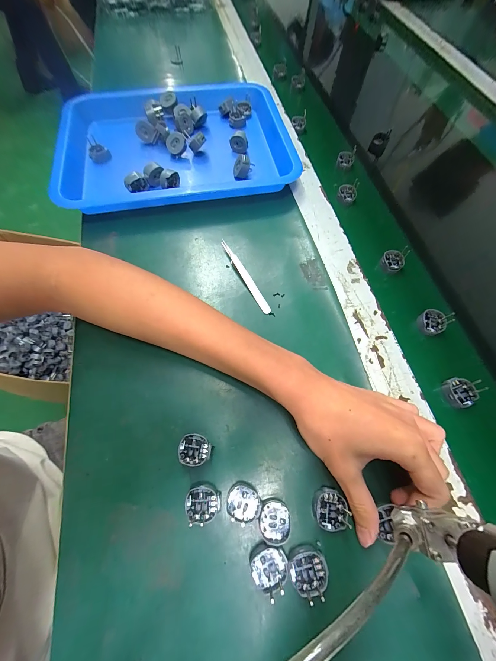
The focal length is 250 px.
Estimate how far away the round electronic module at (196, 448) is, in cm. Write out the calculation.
Edge pixels: (194, 433), (194, 467)
True size ≈ 3.1 cm
Size in the image = 467 - 433 = 34 px
Depth = focal length × true size / size in the image = 250 × 3.1 / 34 = 22.8 cm
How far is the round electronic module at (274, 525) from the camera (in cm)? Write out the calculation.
Edge pixels: (275, 498), (274, 546)
True size ≈ 3.9 cm
Size in the image = √((275 - 274)² + (546 - 498)²) = 48 px
Depth = focal length × true size / size in the image = 250 × 3.9 / 48 = 20.3 cm
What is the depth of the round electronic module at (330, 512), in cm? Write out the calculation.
Edge pixels: (333, 488), (333, 532)
True size ≈ 3.7 cm
Size in the image = 532 - 488 = 44 px
Depth = focal length × true size / size in the image = 250 × 3.7 / 44 = 21.0 cm
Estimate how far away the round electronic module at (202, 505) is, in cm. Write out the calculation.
Edge pixels: (202, 484), (202, 526)
True size ≈ 3.5 cm
Size in the image = 526 - 484 = 42 px
Depth = focal length × true size / size in the image = 250 × 3.5 / 42 = 20.8 cm
